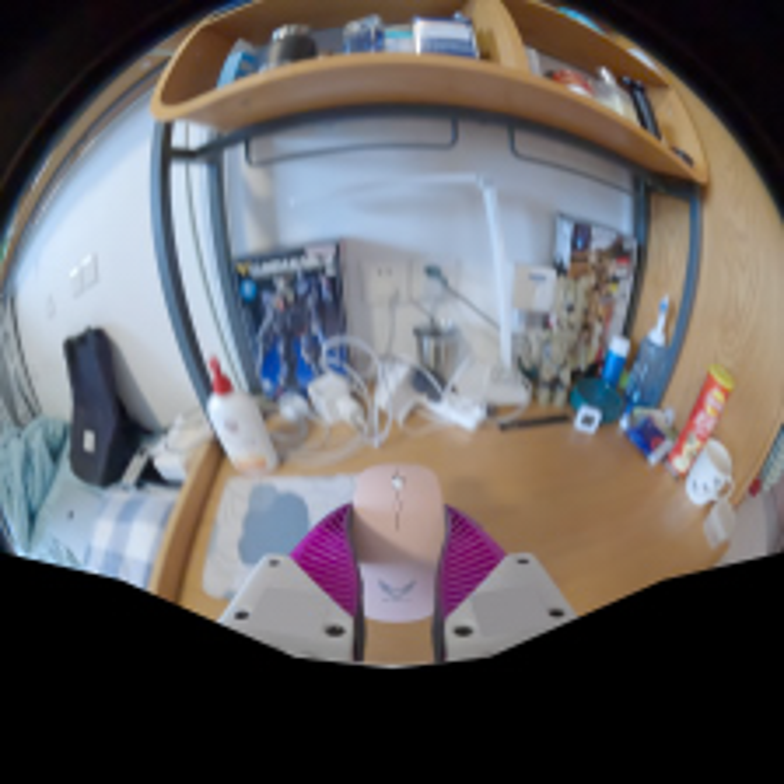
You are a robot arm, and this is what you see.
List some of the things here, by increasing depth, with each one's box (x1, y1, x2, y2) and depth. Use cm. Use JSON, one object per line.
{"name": "white bottle with red cap", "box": [206, 357, 276, 476], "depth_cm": 38.8}
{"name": "gray and white mouse pad", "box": [203, 476, 354, 602], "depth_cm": 38.8}
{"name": "blue robot poster", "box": [234, 242, 346, 399], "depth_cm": 49.7}
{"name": "blue bottle", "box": [602, 336, 630, 388], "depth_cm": 53.5}

